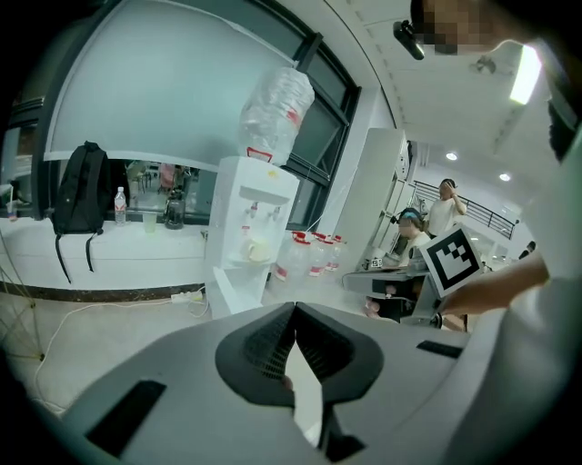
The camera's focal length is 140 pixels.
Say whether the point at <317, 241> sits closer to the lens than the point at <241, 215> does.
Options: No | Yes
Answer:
No
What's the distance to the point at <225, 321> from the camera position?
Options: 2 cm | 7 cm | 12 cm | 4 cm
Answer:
7 cm
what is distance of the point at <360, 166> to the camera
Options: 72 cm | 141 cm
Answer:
141 cm
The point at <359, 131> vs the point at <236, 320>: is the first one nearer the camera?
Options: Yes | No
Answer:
No
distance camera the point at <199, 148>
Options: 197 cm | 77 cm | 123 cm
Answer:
77 cm
